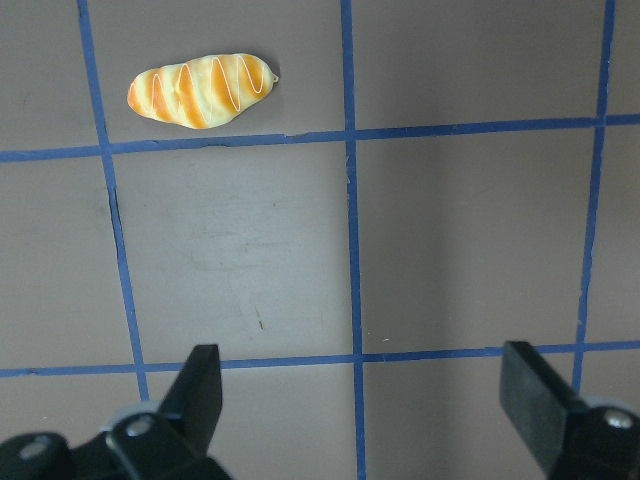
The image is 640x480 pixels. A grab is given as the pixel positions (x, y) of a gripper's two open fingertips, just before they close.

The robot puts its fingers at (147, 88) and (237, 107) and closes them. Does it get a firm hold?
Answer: No

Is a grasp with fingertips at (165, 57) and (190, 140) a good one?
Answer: Yes

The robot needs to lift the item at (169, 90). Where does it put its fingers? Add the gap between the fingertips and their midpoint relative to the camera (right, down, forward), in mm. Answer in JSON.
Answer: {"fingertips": [[193, 49], [216, 139]], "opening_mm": 82, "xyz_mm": [-114, -133, 436]}

